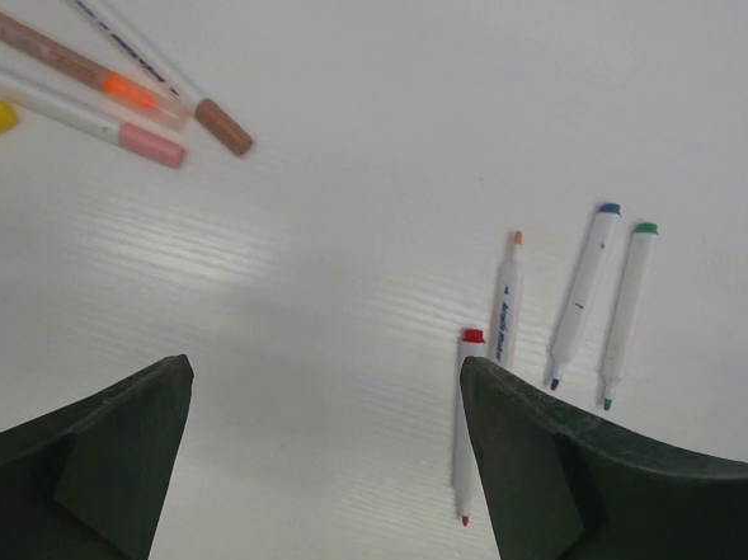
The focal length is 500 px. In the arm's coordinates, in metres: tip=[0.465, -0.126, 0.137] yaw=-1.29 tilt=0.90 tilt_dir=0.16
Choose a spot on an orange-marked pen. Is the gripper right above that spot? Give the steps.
Orange-marked pen: pixel (132, 92)
Going straight down, the gripper lands at: (301, 343)
Offset right in the image: about -0.084 m
Offset up in the image: about 0.125 m
Image right, in the arm's axes = (cos(yaw), sin(yaw)) = (cos(-1.29), sin(-1.29)) = (0.277, -0.961)
Image up, in the arm's axes = (-sin(yaw), cos(yaw)) = (0.961, 0.277)
Move = offset right * image right + offset up * image up = -0.084 * (0.277, -0.961) + 0.125 * (0.961, 0.277) = (0.097, 0.115) m
New position = tip + move = (0.465, -0.126) + (0.097, 0.115) = (0.562, -0.011) m
Length of the move = sqrt(0.097^2 + 0.115^2) = 0.150 m
Lined up (within 0.02 m)? 0.150 >= 0.02, so no
